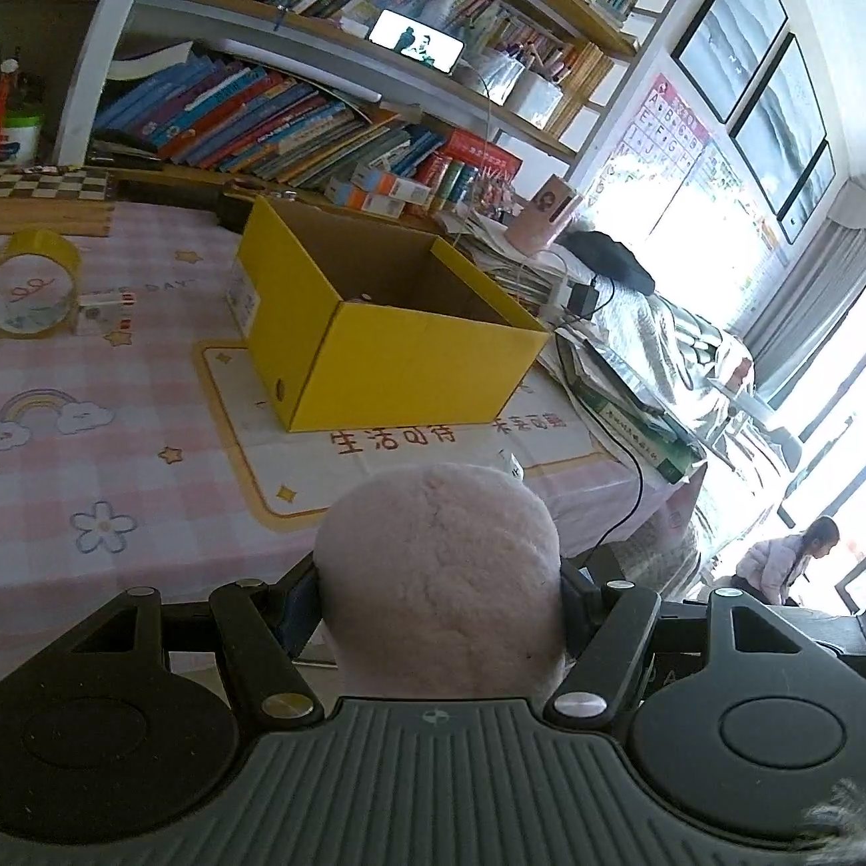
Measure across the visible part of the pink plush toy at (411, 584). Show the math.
True span ~ 5.8 cm
Opposite edges: (319, 584), (559, 584)
Apparent span = 559 - 319 = 240 px
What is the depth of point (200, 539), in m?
0.271
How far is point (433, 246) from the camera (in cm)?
57.6
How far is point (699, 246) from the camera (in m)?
1.988
